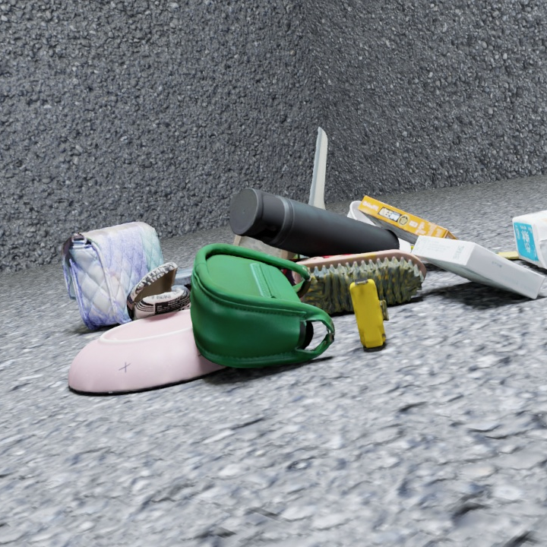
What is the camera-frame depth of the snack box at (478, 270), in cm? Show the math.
Edges: (416, 239), (540, 290)
Real span across the view ≈ 14.1 cm
Span in the image = sqrt((540 - 416)^2 + (290 - 239)^2) = 134 px
Focal length ≈ 700 px
Distance from the camera = focal length * real span / span in the image = 700 * 14.1 / 134 = 73.7 cm
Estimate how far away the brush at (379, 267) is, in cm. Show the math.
Edges: (309, 287), (426, 276)
Real span across the view ≈ 13.1 cm
Span in the image = sqrt((426 - 309)^2 + (287 - 276)^2) = 118 px
Distance from the camera = focal length * real span / span in the image = 700 * 13.1 / 118 = 77.7 cm
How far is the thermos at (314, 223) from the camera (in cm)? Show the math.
Edges: (232, 198), (397, 249)
Real span across the view ≈ 22.6 cm
Span in the image = sqrt((397 - 232)^2 + (249 - 198)^2) = 173 px
Distance from the camera = focal length * real span / span in the image = 700 * 22.6 / 173 = 91.4 cm
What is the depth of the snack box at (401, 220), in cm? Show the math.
Edges: (362, 199), (456, 239)
Real span across the view ≈ 14.3 cm
Span in the image = sqrt((456 - 362)^2 + (239 - 199)^2) = 102 px
Distance from the camera = focal length * real span / span in the image = 700 * 14.3 / 102 = 98.1 cm
